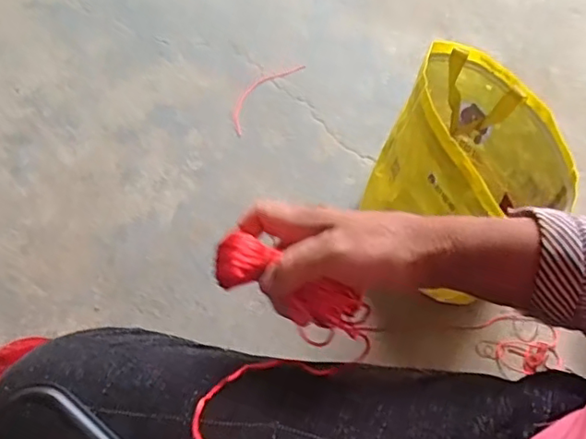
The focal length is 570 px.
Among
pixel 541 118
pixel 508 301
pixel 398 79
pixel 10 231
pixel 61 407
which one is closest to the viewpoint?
pixel 61 407

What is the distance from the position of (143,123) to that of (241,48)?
25.2 centimetres

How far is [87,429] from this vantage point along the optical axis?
1.062 ft

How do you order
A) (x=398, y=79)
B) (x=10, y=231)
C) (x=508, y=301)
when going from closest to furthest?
(x=508, y=301), (x=10, y=231), (x=398, y=79)

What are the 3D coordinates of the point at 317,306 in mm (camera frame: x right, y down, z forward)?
(17, 60, 392)

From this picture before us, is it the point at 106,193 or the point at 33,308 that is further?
the point at 106,193

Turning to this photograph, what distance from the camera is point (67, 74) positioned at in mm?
1035

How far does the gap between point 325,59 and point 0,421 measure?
2.953 ft

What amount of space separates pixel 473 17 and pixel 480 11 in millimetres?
21

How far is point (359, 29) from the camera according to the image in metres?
1.121

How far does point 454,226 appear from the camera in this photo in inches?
14.75

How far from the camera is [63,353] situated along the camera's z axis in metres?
0.424

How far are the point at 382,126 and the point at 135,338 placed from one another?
0.689m

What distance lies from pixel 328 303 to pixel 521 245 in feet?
0.423

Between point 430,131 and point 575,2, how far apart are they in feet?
2.410

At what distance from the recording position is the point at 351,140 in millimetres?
1008

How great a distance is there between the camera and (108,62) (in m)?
1.061

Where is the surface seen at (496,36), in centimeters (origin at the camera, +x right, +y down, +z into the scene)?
(40.7, -36.6, 115.6)

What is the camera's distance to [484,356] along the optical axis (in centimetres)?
82.3

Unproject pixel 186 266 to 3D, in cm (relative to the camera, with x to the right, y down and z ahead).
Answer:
(-15.9, 7.1, 84.9)

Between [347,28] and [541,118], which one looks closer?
[541,118]

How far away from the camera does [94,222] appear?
2.846 ft
